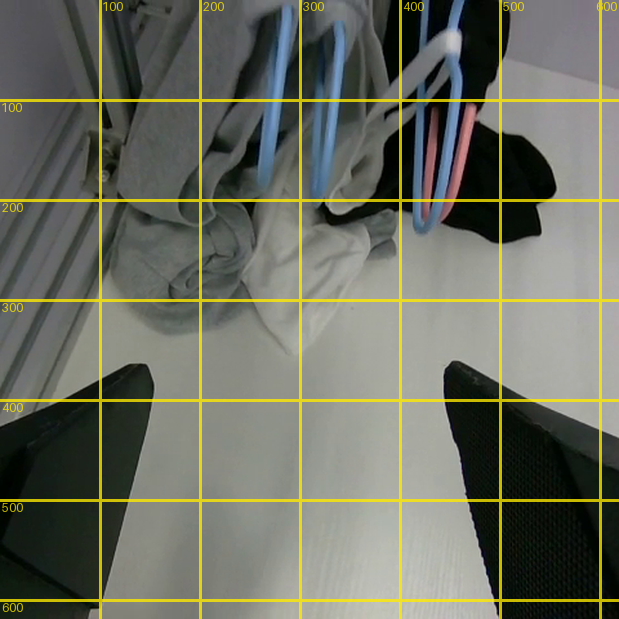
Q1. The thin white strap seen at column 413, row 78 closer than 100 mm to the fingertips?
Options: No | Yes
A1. No

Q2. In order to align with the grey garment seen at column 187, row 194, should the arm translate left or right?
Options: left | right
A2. left

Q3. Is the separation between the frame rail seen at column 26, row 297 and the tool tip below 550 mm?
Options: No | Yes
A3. Yes

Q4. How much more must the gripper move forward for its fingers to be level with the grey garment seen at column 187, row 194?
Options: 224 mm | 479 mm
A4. 224 mm

